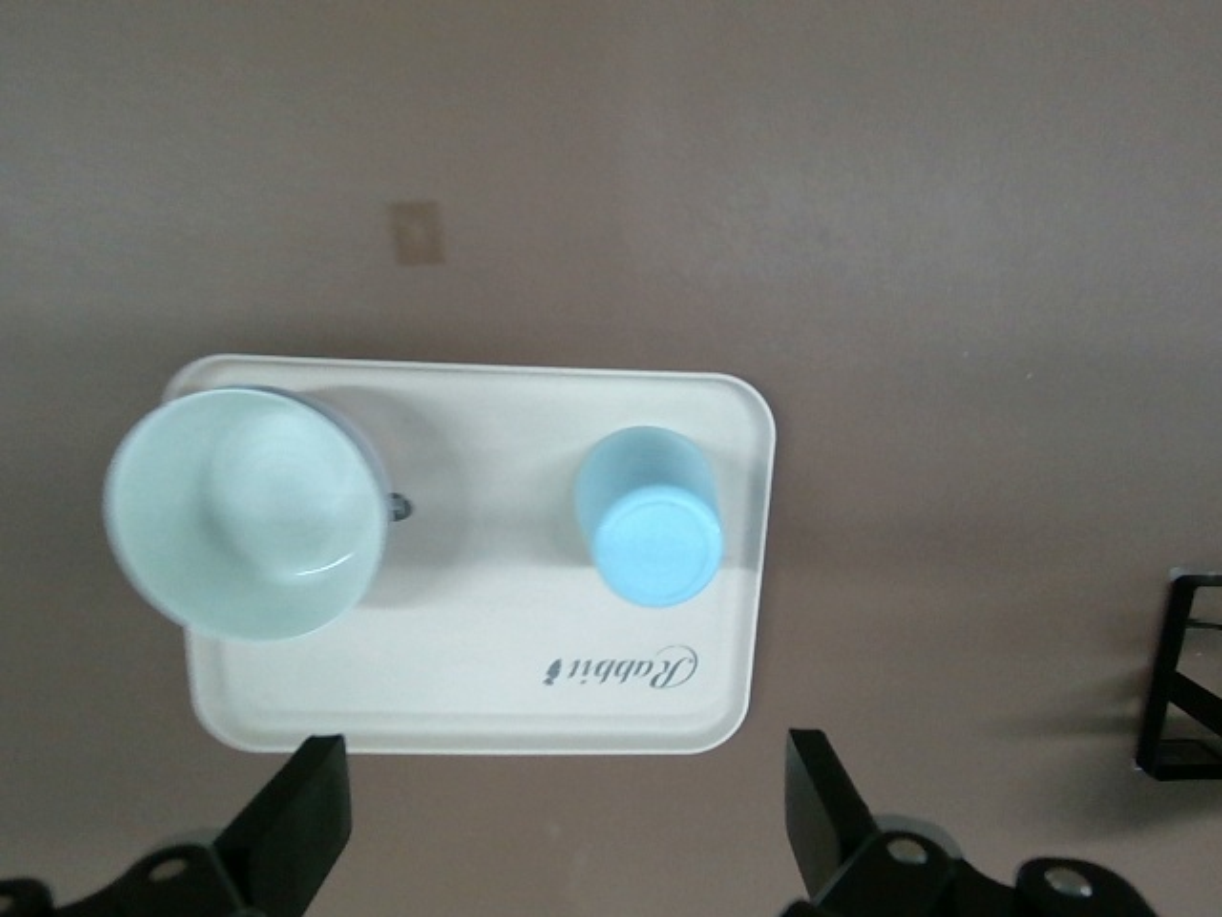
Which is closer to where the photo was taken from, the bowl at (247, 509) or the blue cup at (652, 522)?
The nearer to the camera, of the bowl at (247, 509) and the blue cup at (652, 522), is the blue cup.
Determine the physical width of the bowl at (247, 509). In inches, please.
Measured across, the bowl at (247, 509) comes to 4.8 inches.
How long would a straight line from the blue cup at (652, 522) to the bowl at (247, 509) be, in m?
The 3D distance between the blue cup at (652, 522) and the bowl at (247, 509) comes to 0.211 meters.
